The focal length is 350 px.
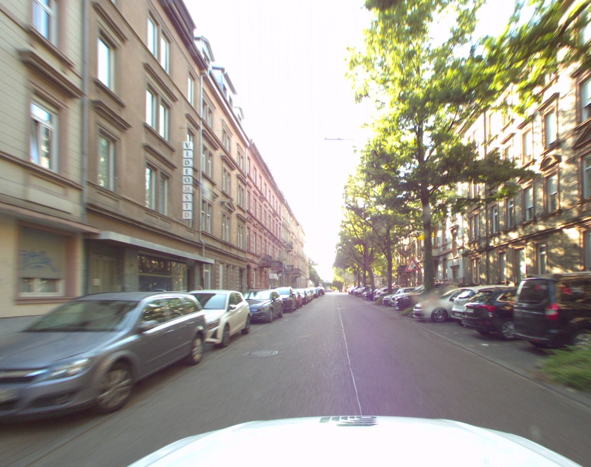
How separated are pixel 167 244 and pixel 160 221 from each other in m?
1.15

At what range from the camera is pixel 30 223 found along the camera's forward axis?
10.5m

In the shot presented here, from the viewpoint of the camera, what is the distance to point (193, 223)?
21771 mm

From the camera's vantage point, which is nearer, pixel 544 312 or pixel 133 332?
pixel 133 332

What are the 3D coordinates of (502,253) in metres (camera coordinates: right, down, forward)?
(14.74, 1.34, 23.05)

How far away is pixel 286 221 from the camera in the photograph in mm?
61123

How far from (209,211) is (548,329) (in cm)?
2174

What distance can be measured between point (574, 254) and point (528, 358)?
41.0ft

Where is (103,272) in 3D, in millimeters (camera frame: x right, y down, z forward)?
(-6837, 1519, 13716)

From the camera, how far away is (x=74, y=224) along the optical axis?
11204 millimetres

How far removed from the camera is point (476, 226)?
26984mm

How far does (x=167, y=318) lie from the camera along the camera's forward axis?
634 cm

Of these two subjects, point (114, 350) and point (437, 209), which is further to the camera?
point (437, 209)

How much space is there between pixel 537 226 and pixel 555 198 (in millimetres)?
1747

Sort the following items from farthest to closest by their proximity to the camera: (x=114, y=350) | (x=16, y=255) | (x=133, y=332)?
(x=16, y=255) > (x=133, y=332) > (x=114, y=350)

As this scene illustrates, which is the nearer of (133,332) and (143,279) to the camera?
(133,332)

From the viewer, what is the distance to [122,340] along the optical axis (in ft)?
15.8

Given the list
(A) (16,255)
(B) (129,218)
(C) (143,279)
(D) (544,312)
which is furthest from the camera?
(C) (143,279)

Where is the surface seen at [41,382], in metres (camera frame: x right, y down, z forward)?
(-2.66, 1.59, 3.95)

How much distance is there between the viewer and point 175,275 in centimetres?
1974

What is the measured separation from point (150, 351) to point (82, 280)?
26.9 ft

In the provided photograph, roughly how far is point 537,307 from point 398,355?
3112mm

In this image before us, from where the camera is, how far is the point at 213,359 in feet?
25.1
